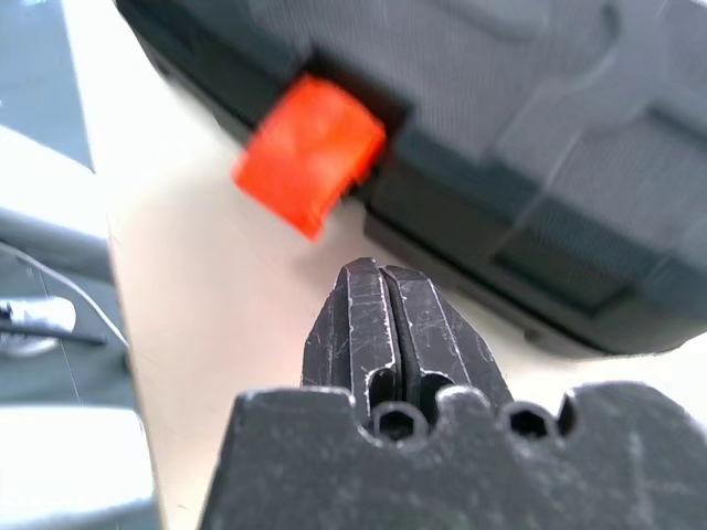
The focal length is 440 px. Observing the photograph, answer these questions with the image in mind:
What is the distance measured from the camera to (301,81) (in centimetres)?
12.1

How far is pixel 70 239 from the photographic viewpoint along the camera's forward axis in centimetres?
38.7

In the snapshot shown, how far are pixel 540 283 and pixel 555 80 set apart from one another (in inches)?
2.08

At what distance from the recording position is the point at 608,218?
0.332ft

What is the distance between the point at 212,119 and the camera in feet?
0.62

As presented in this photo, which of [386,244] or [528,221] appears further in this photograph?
[386,244]

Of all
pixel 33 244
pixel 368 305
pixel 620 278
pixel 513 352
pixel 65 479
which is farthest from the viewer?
pixel 33 244

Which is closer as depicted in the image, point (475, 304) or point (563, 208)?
point (563, 208)

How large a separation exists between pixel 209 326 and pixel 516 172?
11.4 cm

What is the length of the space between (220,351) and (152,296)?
0.03 metres

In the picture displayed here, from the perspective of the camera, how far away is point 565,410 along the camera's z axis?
0.05 m

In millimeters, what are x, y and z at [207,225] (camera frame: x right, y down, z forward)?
(-56, -14, 171)

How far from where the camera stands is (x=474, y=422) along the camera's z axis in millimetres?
48

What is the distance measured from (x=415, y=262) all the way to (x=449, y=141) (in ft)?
0.17

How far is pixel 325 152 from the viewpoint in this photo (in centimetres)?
11.2

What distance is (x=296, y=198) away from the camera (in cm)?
11.3

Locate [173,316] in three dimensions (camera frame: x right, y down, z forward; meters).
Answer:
(-0.064, 0.020, 0.158)

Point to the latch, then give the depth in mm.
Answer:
(310, 155), 113 mm
